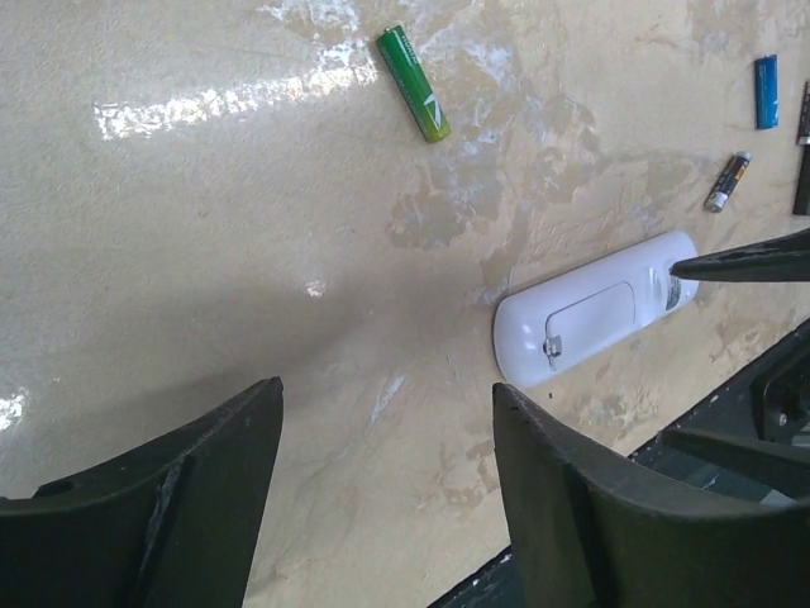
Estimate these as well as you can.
Relative to the end effector, the blue battery at (x=763, y=66) falls on the right.
From the lens, the blue battery at (x=763, y=66) is about two hundred ninety-nine millimetres away.
The axial distance from the jaws to the green battery at (x=395, y=47) is one hundred seven millimetres.
